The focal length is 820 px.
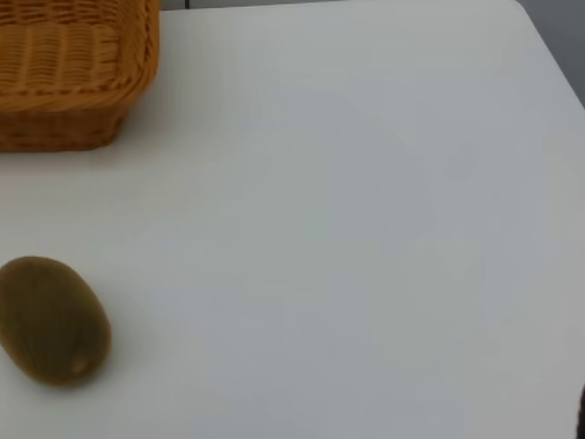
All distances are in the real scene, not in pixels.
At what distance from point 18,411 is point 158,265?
4.58 inches

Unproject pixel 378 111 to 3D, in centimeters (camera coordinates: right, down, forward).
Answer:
(6.2, -7.8, 59.5)

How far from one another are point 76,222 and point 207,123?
0.125 meters

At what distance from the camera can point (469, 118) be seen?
597mm

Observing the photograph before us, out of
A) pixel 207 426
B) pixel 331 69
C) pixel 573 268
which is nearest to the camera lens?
pixel 207 426

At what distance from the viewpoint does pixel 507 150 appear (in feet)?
1.887

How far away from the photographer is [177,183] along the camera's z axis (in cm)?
53.0

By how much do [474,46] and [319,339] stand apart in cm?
31.7

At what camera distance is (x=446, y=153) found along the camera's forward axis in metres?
0.569

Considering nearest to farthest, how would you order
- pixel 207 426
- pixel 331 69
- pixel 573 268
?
pixel 207 426, pixel 573 268, pixel 331 69

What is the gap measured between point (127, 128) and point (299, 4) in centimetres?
20.7

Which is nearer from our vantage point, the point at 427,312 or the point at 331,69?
the point at 427,312

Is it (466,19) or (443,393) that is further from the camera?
(466,19)

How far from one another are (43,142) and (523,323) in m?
0.314

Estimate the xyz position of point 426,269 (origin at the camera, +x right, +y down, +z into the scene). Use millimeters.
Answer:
(79, 30, 493)

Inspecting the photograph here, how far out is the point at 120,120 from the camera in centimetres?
53.1

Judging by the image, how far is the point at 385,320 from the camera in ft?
1.525

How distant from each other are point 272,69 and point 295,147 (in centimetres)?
8.9

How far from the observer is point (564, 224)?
52.7 cm

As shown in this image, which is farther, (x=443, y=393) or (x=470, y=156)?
(x=470, y=156)

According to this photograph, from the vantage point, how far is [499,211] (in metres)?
0.532

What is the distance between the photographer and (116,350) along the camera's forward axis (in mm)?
438

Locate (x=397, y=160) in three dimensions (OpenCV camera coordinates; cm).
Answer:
(7.1, -4.0, 56.1)
